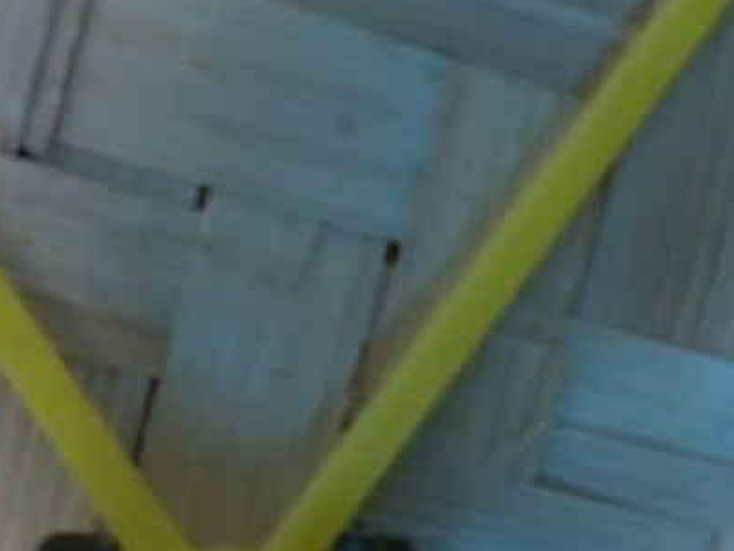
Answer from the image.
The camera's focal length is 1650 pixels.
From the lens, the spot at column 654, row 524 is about 124 mm away.
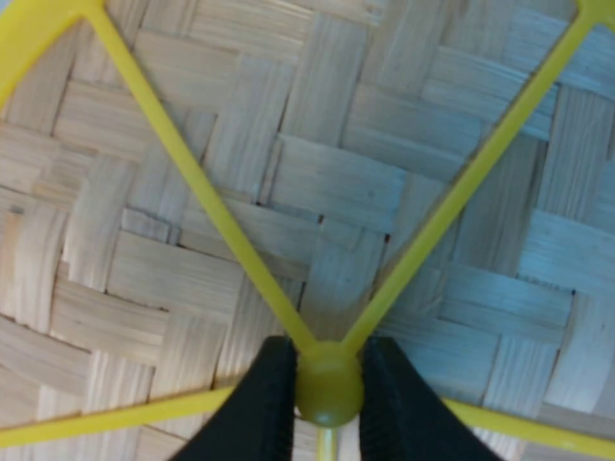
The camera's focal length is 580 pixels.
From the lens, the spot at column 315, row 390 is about 111 mm away.
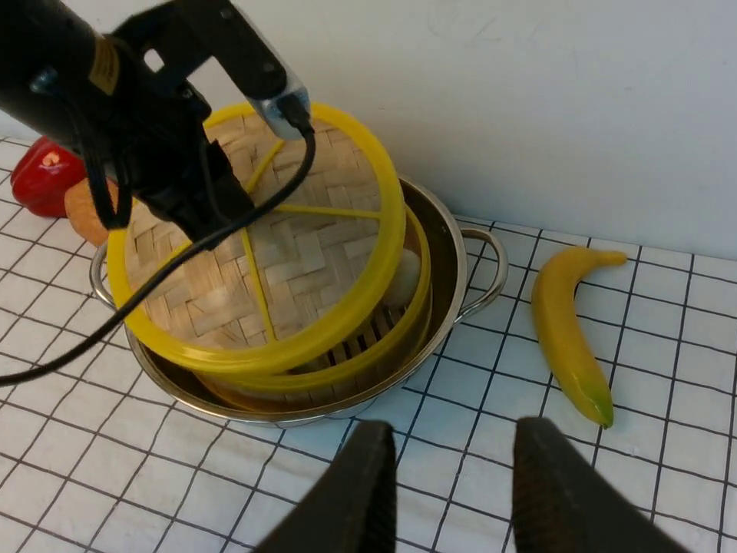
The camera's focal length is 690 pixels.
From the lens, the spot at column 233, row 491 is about 544 mm away.
